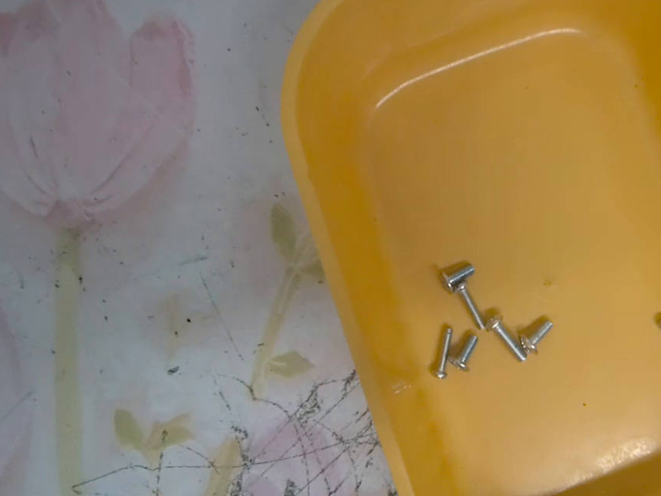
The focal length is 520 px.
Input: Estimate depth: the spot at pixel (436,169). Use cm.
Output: Approximately 24.3 centimeters.
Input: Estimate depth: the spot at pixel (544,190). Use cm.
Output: Approximately 22.8 centimeters.
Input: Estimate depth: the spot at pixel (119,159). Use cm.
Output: Approximately 28.9 centimeters.
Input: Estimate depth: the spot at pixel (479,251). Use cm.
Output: Approximately 23.4 centimeters.
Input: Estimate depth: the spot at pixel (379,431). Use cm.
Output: Approximately 17.9 centimeters.
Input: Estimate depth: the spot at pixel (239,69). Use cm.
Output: Approximately 27.7 centimeters.
